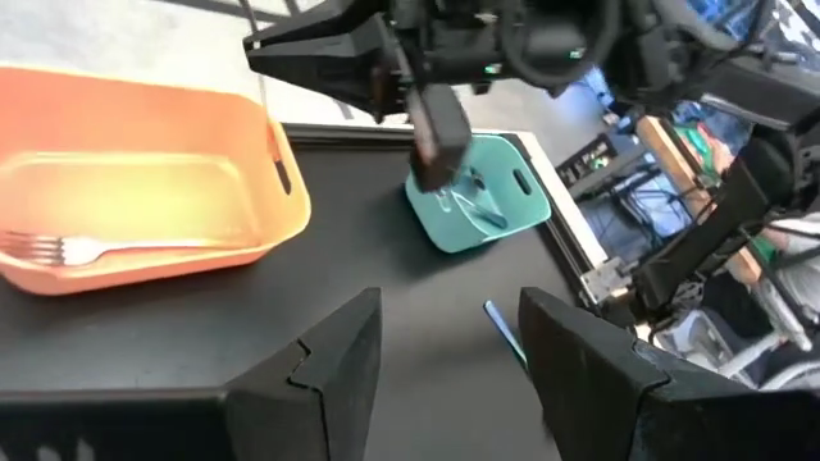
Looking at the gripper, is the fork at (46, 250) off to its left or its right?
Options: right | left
left

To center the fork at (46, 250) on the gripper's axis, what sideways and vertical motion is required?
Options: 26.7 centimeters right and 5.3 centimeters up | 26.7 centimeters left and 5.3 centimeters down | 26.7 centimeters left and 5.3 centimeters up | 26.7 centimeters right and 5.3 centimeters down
26.7 centimeters left and 5.3 centimeters down

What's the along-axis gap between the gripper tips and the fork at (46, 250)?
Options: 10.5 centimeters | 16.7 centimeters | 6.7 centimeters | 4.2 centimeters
16.7 centimeters

